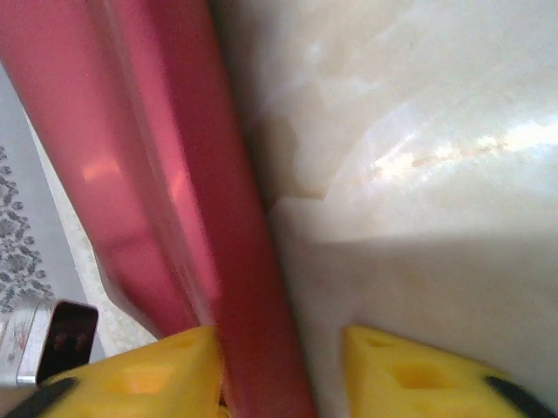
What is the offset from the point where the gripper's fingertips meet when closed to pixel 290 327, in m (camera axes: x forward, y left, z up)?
(0.013, -0.003, 0.000)

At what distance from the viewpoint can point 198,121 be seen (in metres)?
0.075

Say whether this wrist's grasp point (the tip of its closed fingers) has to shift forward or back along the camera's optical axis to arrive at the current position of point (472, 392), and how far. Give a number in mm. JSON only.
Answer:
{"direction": "back", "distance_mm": 34}

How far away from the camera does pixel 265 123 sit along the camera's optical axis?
0.098 metres

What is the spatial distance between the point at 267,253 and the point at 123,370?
0.141 feet

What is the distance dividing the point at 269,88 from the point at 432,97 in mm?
45

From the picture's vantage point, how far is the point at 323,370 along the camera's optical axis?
0.110 metres

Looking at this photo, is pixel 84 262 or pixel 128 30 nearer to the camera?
pixel 128 30

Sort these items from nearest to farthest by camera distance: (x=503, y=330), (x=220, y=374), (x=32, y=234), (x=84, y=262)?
(x=503, y=330)
(x=220, y=374)
(x=84, y=262)
(x=32, y=234)

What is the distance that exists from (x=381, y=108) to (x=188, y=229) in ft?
0.160

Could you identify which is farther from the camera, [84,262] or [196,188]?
[84,262]

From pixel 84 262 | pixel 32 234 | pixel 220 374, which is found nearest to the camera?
pixel 220 374

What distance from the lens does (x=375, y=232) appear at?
0.259 ft

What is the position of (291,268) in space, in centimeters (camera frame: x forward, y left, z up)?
(10.7, -0.4, -1.7)

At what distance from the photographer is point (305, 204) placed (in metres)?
0.094

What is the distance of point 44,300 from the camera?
0.596 ft

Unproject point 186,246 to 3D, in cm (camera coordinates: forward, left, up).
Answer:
(8.0, 2.2, -0.8)

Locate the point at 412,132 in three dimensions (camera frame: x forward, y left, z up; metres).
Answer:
(0.066, -0.026, 0.015)

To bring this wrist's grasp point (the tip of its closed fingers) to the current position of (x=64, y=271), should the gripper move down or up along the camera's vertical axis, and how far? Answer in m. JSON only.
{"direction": "down", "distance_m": 0.067}

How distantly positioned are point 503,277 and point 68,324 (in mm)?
210

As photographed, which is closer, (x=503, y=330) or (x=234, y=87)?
(x=503, y=330)

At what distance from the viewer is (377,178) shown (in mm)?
75

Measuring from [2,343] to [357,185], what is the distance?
19.8 cm

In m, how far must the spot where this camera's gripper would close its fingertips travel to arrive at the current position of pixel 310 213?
0.036

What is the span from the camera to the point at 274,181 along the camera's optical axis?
102 millimetres

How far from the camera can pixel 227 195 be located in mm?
81
